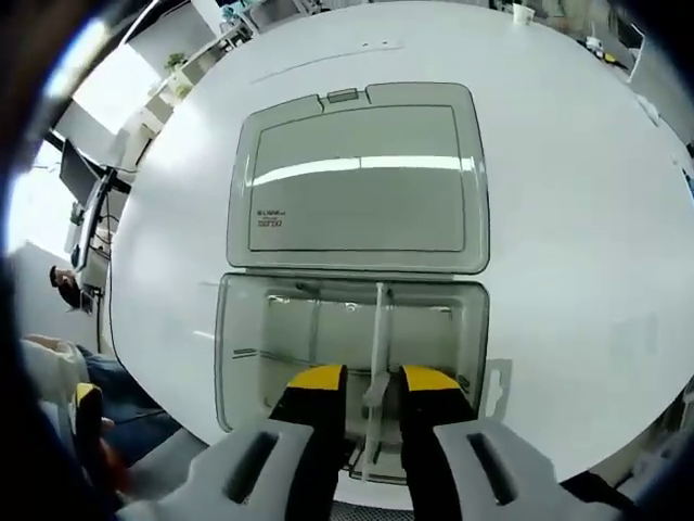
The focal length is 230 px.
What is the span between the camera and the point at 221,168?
0.237m

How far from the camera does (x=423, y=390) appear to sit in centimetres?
8.0

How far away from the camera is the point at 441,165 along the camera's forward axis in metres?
0.115

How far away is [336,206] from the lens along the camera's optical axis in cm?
13.0

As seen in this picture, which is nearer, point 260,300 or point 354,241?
point 354,241

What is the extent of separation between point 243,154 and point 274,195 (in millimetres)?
48

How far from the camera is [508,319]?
132 mm

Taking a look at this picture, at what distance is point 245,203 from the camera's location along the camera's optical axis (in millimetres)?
142

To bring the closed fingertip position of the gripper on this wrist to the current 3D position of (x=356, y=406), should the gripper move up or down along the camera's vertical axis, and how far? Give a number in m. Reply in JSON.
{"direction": "down", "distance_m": 0.045}

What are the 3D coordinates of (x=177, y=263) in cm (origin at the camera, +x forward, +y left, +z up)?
(21.5, 23.5, 0.1)

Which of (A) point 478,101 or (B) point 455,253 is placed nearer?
(B) point 455,253

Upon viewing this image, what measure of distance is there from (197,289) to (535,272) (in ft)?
1.020

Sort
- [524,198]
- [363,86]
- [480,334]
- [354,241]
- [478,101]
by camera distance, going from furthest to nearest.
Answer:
[363,86] > [478,101] > [524,198] > [354,241] > [480,334]

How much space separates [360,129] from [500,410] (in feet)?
0.587

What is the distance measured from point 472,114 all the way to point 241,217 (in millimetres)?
167

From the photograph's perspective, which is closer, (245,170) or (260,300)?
(245,170)

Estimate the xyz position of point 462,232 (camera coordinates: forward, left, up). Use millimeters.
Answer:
(113, -52, 17)

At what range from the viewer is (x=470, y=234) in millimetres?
112

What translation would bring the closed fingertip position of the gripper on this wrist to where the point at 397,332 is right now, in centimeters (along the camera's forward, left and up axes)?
(1.9, -1.1, 1.0)

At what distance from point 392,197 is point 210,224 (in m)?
0.210

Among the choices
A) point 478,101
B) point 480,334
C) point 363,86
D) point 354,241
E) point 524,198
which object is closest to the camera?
point 480,334

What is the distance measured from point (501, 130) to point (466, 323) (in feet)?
0.619

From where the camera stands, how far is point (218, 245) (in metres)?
0.202

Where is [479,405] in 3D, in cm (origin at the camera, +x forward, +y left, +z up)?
(8.7, -5.7, -7.0)

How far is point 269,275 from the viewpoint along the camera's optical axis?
0.132 m

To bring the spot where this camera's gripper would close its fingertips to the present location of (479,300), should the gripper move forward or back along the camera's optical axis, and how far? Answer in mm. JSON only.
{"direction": "back", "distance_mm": 28}

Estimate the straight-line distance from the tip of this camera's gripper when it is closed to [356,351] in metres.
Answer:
0.027
